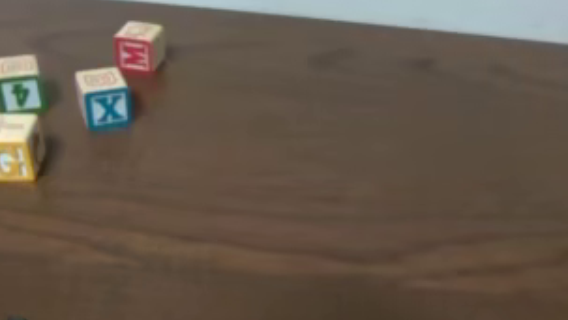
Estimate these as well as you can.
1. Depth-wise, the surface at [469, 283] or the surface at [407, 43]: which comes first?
The surface at [469, 283]
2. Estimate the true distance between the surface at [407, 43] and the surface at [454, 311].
About 32.4 centimeters
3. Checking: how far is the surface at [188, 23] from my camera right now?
About 57.4 centimeters
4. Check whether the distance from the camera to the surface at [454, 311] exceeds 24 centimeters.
Yes
